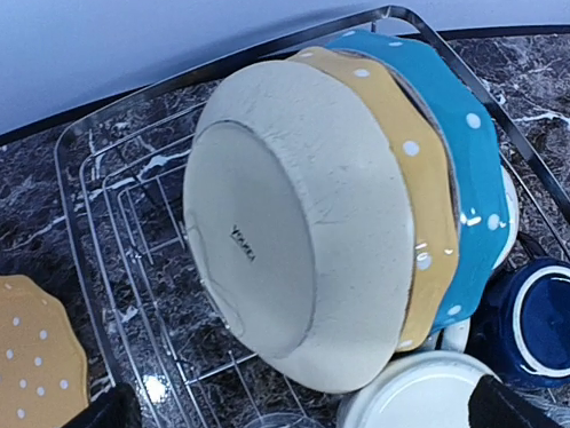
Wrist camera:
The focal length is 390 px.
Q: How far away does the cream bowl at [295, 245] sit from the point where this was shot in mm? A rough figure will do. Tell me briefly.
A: The camera is separated from the cream bowl at [295, 245] by 173 mm.
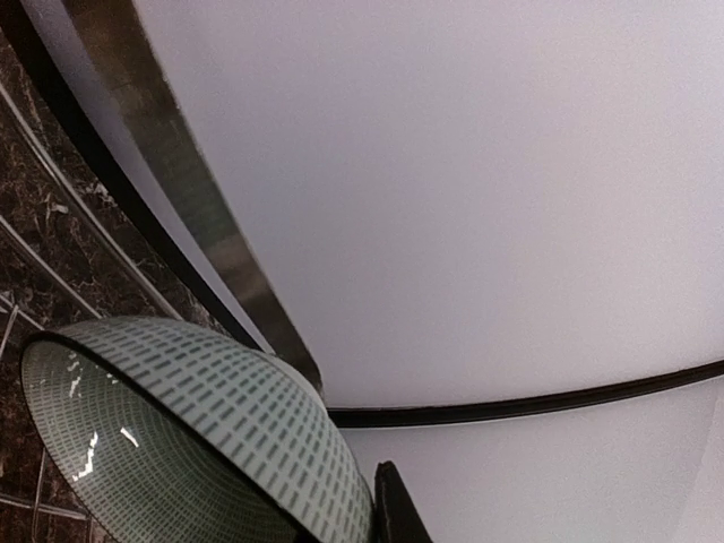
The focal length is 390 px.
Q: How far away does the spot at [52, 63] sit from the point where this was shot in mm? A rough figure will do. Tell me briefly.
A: The camera is separated from the spot at [52, 63] by 128 mm.
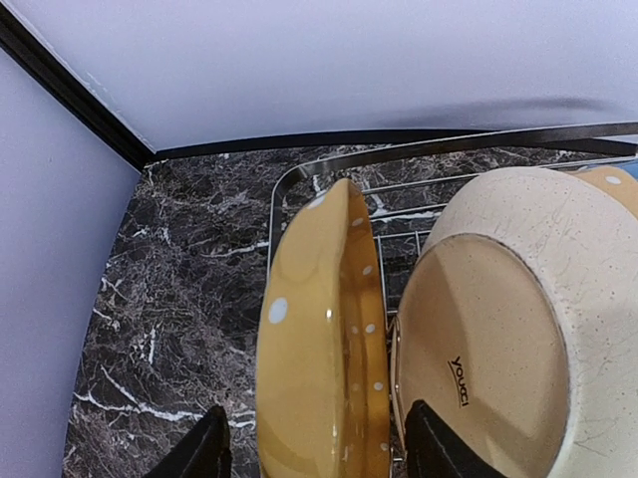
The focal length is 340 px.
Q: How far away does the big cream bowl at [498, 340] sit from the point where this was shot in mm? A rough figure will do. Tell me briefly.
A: The camera is separated from the big cream bowl at [498, 340] by 116 mm.
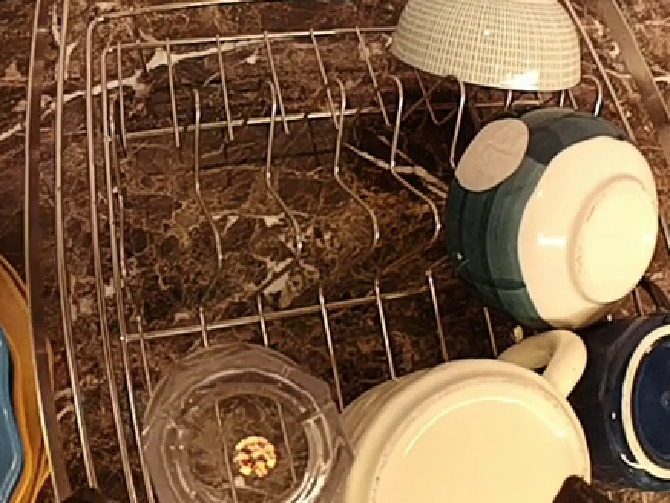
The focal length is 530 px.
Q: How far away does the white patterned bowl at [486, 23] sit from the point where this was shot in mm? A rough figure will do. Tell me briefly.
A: The camera is separated from the white patterned bowl at [486, 23] by 232 mm.
